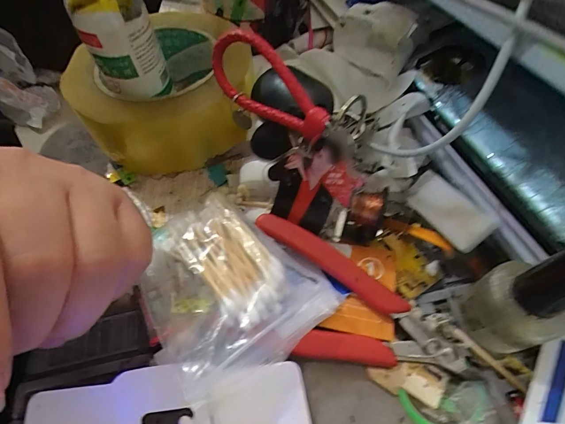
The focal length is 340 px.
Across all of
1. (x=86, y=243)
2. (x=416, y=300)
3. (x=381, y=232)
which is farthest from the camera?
(x=381, y=232)

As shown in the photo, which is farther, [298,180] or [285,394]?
[298,180]

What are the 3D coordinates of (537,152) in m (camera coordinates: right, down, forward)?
(0.125, -0.029, 0.167)

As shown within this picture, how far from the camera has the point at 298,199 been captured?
0.622ft

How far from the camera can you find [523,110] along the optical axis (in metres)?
0.181

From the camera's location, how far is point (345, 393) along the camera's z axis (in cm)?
15.7

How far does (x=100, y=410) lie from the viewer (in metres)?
0.144

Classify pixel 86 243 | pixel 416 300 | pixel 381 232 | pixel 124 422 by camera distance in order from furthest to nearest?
pixel 381 232 → pixel 416 300 → pixel 124 422 → pixel 86 243

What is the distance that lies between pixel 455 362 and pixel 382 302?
0.041m

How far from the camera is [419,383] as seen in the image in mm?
157

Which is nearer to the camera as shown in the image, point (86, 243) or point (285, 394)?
point (86, 243)

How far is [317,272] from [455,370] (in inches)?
3.02

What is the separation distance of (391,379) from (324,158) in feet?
0.360

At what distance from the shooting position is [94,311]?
13.0cm

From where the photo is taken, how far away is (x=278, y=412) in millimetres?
147

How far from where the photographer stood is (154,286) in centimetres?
18.0

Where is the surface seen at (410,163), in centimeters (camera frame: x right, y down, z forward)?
(7.9, -3.0, 21.1)

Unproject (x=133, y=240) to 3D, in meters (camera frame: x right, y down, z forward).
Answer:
(-0.061, 0.012, 0.139)

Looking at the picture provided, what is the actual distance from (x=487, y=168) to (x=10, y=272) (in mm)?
204

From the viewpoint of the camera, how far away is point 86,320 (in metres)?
0.131

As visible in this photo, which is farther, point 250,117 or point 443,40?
point 443,40

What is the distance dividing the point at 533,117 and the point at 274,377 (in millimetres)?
182

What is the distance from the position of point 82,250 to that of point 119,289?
2.5 centimetres
